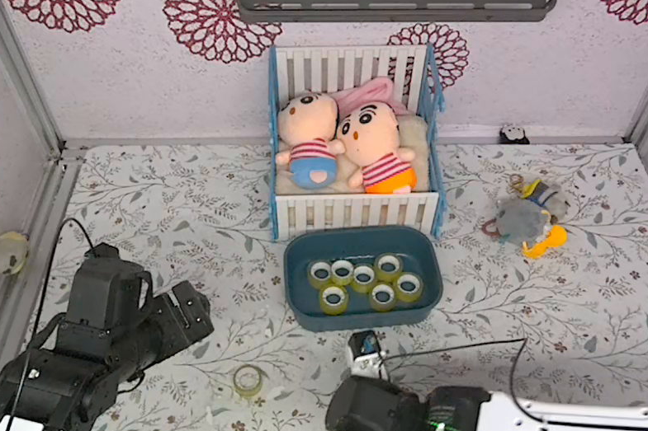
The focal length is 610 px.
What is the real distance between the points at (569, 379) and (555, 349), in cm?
5.1
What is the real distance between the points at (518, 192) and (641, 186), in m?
0.248
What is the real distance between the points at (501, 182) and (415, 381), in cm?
45.1
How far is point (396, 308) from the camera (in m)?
0.997
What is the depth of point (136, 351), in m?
0.614
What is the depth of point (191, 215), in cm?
112.8
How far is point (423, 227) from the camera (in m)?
1.080
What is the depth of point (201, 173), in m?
1.194
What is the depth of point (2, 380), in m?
0.504
